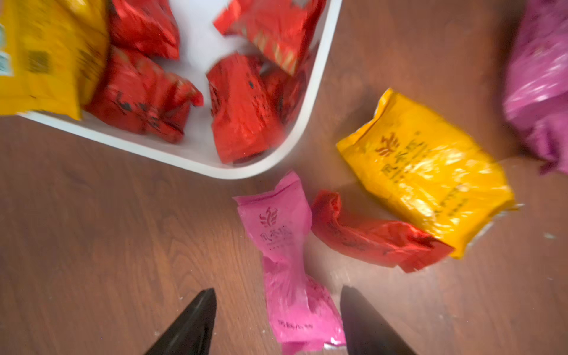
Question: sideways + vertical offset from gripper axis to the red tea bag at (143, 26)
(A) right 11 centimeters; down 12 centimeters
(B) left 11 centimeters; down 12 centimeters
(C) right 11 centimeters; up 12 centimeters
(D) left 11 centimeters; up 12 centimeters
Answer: (D) left 11 centimeters; up 12 centimeters

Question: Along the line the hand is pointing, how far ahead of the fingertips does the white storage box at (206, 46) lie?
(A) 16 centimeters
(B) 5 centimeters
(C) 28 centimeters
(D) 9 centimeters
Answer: (A) 16 centimeters

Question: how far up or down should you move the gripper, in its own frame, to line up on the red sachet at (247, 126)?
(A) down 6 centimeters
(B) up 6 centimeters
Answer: (B) up 6 centimeters

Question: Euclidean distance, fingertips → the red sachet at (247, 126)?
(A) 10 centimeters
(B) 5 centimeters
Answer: (A) 10 centimeters

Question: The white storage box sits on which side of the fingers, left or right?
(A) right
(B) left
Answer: (B) left

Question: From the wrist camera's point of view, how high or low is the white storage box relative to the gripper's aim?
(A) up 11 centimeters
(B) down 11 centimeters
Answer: (A) up 11 centimeters

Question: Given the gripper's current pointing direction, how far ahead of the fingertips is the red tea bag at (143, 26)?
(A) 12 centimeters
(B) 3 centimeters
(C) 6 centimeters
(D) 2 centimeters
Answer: (A) 12 centimeters

